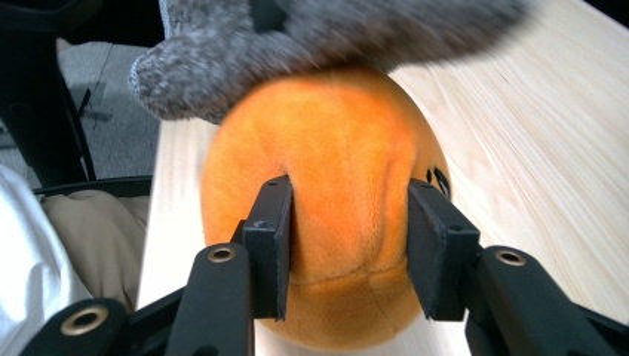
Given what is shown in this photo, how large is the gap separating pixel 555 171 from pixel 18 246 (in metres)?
0.414

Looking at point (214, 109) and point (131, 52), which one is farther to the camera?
point (131, 52)

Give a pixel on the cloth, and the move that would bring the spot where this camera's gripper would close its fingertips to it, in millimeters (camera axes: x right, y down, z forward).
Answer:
(327,45), offset (-5, -50, -6)

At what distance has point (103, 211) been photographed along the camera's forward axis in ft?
0.929

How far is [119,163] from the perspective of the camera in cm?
105.6

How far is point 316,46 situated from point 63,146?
44.6cm

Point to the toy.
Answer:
(327,193)

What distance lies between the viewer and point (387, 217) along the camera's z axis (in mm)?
88

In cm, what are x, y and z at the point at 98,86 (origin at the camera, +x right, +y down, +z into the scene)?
(-85.9, -36.4, 127.5)

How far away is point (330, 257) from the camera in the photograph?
0.279 ft

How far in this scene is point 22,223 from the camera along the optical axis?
0.241m

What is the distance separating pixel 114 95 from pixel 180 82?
53.95 inches

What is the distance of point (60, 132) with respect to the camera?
39.7 centimetres

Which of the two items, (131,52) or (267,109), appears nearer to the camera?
(267,109)

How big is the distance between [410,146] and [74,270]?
0.283 m

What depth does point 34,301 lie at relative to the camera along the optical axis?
214mm

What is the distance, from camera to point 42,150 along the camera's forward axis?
404 millimetres

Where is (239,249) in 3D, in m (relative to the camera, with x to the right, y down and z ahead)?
(-0.016, 0.015, 0.069)

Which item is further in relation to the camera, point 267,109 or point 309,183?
point 267,109
